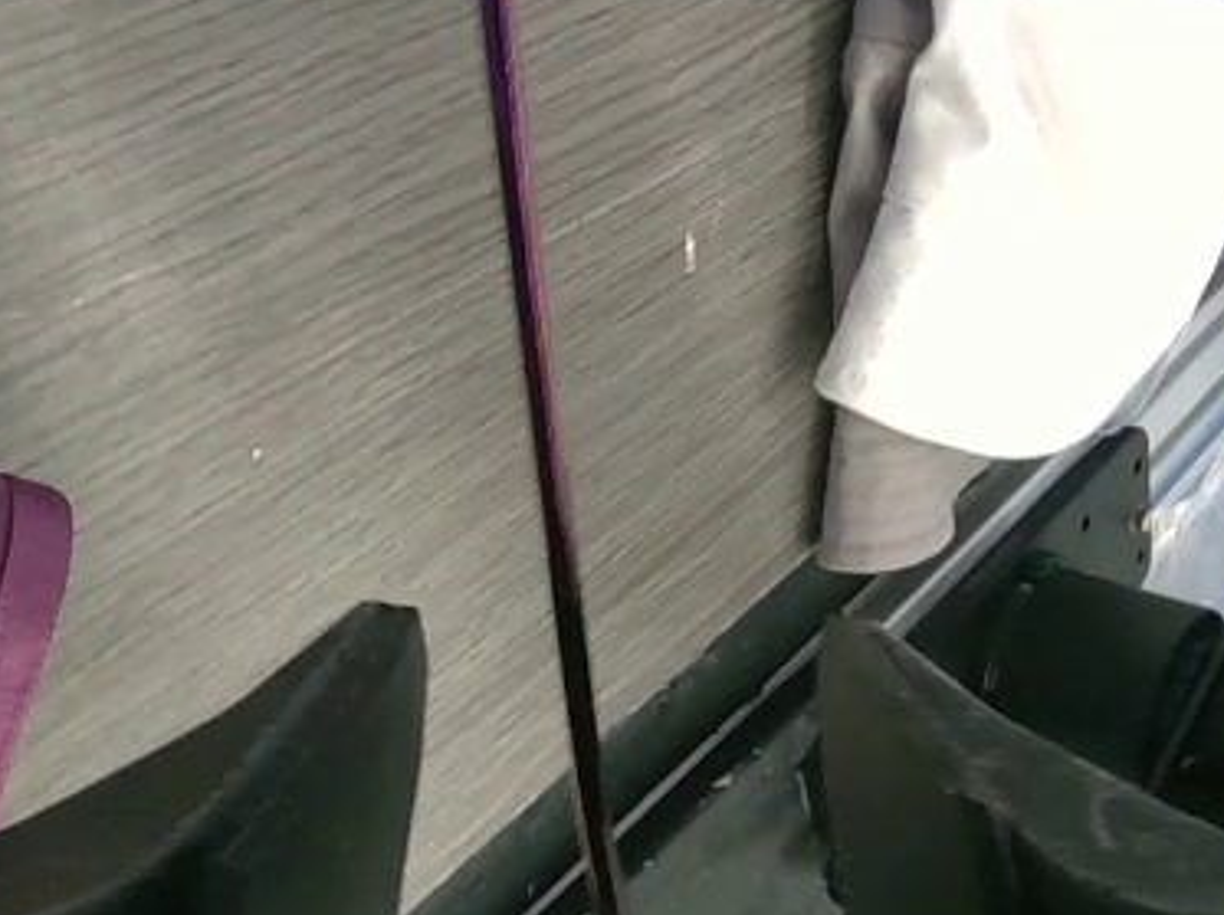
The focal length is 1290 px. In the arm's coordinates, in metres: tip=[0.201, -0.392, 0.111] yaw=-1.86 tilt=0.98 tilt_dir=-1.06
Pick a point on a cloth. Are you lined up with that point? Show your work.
Cloth: pixel (1071, 109)
Spot straight below the gripper: (201, 497)
Error right in the picture ≈ 0.222 m
Error up in the picture ≈ 0.068 m
Picture right, in the arm's axes = (cos(yaw), sin(yaw)) = (cos(-1.86), sin(-1.86)) = (-0.285, -0.958)
Picture up, in the arm's axes = (-sin(yaw), cos(yaw)) = (0.958, -0.285)
Move = error right * picture right + error up * picture up = 0.222 * (-0.285, -0.958) + 0.068 * (0.958, -0.285) = (0.002, -0.232) m
Target = tip + move = (0.201, -0.392) + (0.002, -0.232) = (0.203, -0.624) m
Distance to move = sqrt(0.002^2 + (-0.232)^2) = 0.232 m
Lined up (within 0.02 m)? 0.232 >= 0.02, so no
